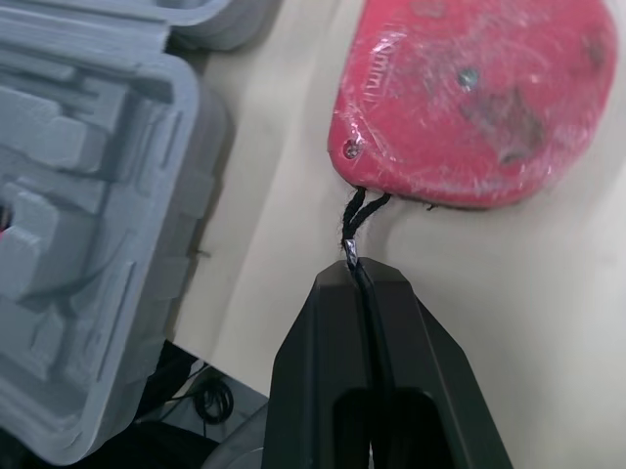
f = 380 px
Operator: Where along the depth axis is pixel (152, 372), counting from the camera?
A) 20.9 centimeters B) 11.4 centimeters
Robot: B
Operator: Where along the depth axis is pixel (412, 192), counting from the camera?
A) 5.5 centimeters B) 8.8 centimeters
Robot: B
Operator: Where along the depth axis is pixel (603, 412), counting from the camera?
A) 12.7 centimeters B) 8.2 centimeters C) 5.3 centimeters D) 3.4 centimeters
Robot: B
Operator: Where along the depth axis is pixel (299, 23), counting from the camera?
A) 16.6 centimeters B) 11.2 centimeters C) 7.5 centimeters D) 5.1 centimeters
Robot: B
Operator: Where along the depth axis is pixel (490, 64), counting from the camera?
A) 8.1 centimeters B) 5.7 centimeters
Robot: A
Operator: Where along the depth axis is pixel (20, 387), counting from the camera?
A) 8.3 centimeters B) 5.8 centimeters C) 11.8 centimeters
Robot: C
